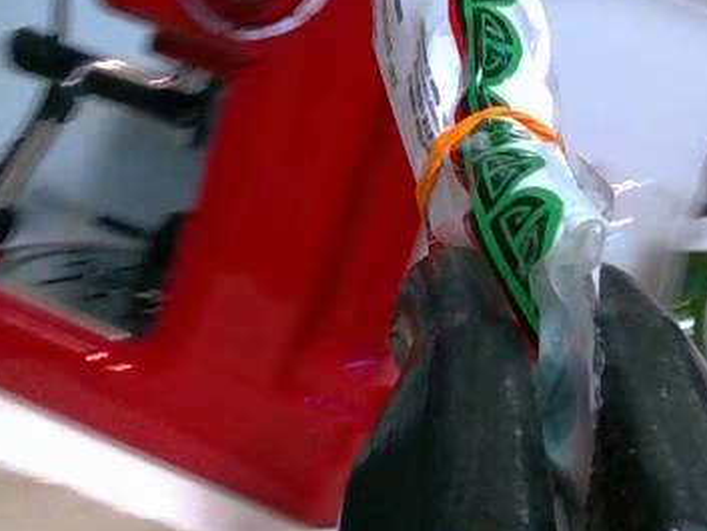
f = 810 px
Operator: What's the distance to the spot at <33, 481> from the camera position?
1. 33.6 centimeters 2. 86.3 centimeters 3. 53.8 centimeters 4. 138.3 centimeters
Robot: 1
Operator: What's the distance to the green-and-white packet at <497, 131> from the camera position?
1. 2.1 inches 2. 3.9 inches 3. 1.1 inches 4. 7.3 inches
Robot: 2
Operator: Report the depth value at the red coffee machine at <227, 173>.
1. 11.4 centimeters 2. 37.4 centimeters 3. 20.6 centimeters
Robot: 2
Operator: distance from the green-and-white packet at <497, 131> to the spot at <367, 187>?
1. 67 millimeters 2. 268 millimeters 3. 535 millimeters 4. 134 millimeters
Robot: 2
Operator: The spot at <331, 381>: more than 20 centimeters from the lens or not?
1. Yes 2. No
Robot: 1
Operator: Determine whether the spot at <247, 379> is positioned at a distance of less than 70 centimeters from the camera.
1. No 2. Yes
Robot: 2
